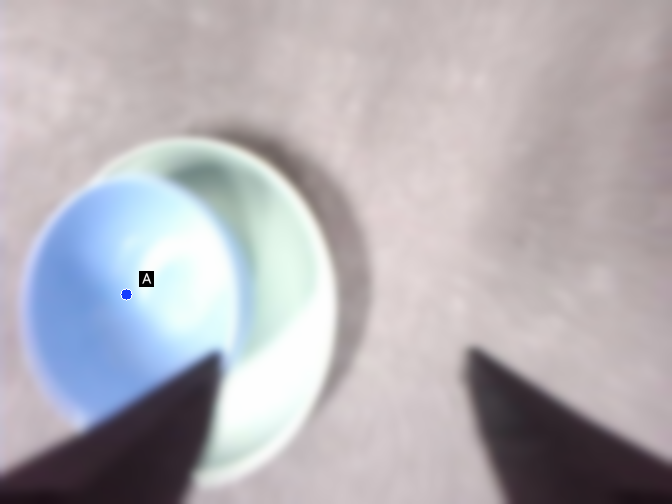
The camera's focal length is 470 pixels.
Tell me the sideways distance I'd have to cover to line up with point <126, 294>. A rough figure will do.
14 centimeters to the left.
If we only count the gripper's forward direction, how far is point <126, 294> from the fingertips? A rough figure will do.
16 centimeters.
